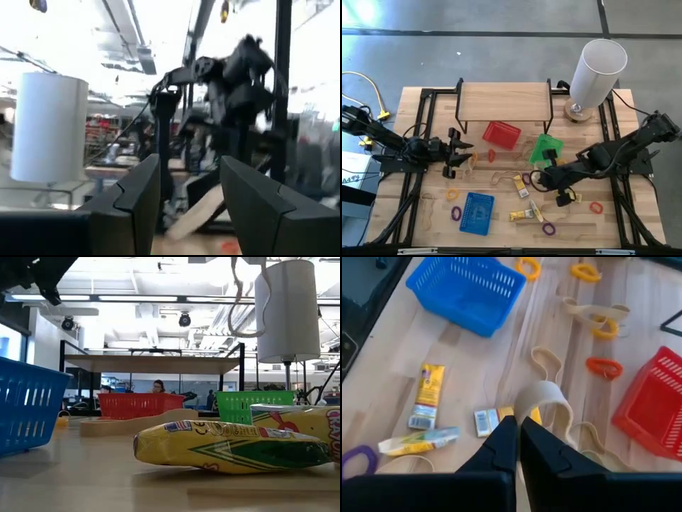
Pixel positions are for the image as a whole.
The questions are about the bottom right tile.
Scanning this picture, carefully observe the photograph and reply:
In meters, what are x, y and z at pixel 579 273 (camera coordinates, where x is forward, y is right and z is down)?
(0.468, 0.136, -0.224)

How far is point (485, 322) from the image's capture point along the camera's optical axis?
32.9cm

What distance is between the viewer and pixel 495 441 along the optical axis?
3.00 inches

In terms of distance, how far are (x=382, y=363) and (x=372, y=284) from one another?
0.154m

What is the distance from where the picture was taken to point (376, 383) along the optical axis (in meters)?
0.323

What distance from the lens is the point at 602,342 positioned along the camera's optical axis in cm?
43.1

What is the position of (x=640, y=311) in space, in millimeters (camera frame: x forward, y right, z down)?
(475, 258, -147)

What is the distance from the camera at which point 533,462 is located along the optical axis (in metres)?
0.077

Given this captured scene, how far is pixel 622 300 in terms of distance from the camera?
1.561 feet

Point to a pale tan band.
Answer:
(545, 399)

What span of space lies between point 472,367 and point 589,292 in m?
0.284

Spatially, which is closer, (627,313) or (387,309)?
(387,309)

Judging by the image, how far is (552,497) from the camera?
61mm

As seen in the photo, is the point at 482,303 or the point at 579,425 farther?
the point at 482,303

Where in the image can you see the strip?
(530, 407)

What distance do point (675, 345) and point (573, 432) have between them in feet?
0.954

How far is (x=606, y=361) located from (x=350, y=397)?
0.407 m

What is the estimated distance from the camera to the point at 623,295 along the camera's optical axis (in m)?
0.482

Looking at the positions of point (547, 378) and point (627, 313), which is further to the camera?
point (627, 313)
